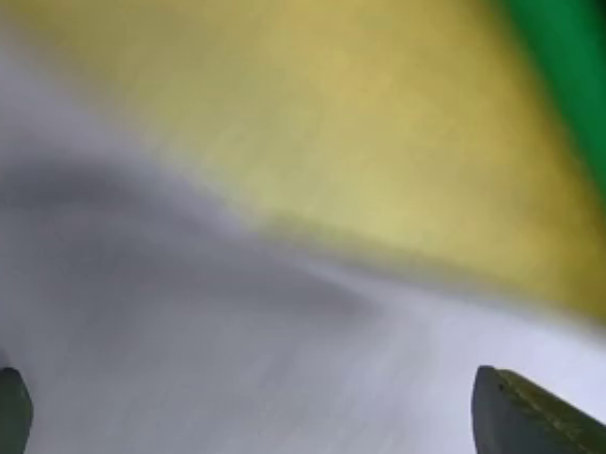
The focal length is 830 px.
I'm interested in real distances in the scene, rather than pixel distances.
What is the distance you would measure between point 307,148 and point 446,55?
36 millimetres

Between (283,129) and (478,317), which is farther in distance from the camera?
(478,317)

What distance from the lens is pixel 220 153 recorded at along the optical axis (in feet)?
0.521

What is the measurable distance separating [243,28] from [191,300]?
0.053 meters

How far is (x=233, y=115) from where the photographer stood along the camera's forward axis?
158mm

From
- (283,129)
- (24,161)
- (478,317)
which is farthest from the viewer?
(478,317)

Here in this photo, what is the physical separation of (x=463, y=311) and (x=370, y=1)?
0.241 feet

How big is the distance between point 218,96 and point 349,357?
6.5 centimetres

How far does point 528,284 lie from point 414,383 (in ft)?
0.123

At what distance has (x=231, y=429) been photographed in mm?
174

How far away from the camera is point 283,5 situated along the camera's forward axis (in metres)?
0.158

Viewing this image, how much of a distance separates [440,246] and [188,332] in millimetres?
60

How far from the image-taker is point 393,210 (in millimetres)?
179

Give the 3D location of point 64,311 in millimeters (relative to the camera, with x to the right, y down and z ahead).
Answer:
(-45, 16, 152)

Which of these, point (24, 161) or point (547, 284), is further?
point (547, 284)

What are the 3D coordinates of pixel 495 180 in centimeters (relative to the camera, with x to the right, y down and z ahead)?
(4.3, -1.0, 18.9)

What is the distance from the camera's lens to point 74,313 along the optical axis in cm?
15.3

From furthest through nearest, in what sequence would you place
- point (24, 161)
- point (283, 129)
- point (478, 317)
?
point (478, 317)
point (283, 129)
point (24, 161)

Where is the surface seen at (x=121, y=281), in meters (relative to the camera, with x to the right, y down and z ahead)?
(-0.035, 0.011, 0.156)

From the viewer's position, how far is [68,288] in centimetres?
15.2

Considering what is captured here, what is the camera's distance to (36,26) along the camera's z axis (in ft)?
0.459

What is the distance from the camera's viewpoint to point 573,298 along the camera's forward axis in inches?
8.19
